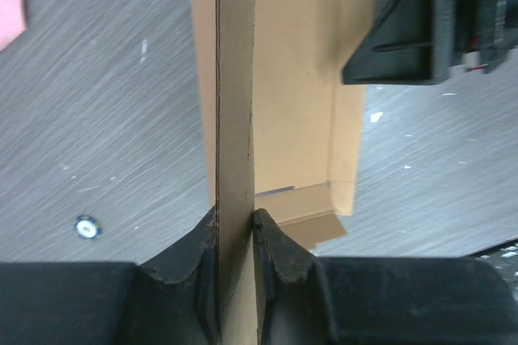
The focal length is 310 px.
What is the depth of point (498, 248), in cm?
33.2
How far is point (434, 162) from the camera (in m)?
0.309
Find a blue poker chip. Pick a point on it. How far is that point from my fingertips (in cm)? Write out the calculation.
Where the fingertips would meet: at (237, 211), depth ≈ 14.9 cm
Blue poker chip: at (87, 226), depth ≈ 42.4 cm
Ahead = object depth - fingertip depth = 42.4 - 14.9 = 27.5 cm
Right of the fingertips ≈ -21.0 cm
Down from the fingertips ≈ 5.4 cm
Distance = √(ahead² + right² + down²) = √(27.5² + (-21.0)² + 5.4²) = 35.0 cm
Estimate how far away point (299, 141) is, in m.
0.317
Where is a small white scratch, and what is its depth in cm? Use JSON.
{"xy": [375, 116], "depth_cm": 30.1}
